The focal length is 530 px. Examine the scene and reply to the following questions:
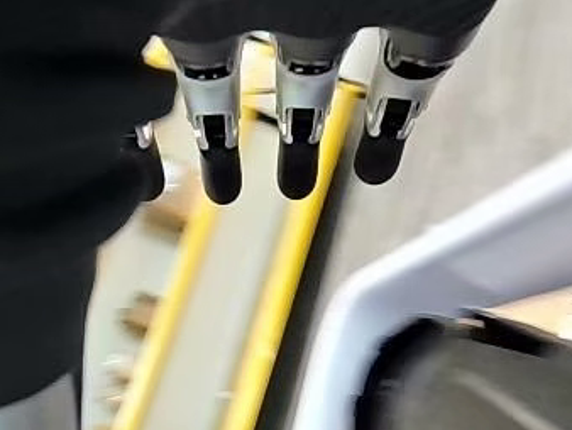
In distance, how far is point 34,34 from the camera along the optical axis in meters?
0.048

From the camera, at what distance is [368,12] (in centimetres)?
8.7

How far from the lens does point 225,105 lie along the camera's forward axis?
0.151m

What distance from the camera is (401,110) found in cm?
15.3

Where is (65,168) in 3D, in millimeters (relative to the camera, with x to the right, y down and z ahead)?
(-22, -5, 55)

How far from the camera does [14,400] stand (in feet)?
0.196

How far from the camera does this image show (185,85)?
0.454 feet

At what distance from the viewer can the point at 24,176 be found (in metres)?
0.051

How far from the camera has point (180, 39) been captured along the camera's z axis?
98mm

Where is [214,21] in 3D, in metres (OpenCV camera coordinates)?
(-0.011, -0.029, 0.086)

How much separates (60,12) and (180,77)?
0.085m

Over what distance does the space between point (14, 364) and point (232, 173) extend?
128 mm

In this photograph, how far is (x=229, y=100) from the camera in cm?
15.1

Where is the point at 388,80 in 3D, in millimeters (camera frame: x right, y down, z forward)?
(26, -34, 142)
